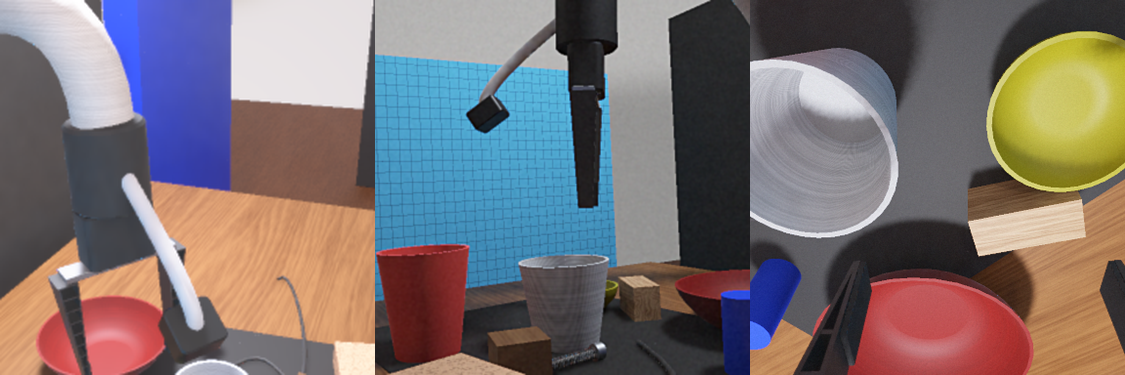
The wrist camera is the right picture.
**Question:** fingers to the block how far
I need it in cm.
**Answer:** roughly 10.6 centimeters

**Question:** hmm, the cylinder... left of my hand or right?
**Answer:** Left, as far as I can tell.

**Question:** right shift needed to reach the bowl seen at (1072, 111)? Answer yes or no.
**Answer:** yes

